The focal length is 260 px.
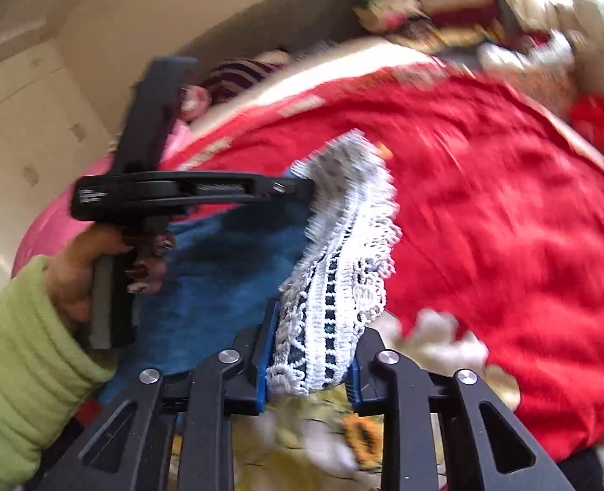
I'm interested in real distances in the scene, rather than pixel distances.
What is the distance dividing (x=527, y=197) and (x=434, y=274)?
0.344 ft

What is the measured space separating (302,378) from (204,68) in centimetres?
235.0

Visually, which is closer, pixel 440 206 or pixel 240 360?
pixel 240 360

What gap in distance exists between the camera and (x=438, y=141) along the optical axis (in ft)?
0.717

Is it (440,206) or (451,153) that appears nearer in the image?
(440,206)

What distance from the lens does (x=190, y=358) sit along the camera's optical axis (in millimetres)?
173

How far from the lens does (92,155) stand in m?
2.066

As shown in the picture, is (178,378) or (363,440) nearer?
(178,378)

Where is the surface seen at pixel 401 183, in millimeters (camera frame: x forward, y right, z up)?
(207, 84, 53)

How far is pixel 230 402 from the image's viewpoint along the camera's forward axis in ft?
0.206

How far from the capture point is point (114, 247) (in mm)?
128

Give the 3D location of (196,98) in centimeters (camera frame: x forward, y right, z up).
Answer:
(132.1, -64.1, 88.9)

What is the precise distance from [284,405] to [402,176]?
197mm

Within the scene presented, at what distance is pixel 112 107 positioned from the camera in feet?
6.685

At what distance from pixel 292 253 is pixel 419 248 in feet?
0.299

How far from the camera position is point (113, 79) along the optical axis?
1.802m

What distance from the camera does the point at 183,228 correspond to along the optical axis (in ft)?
0.912

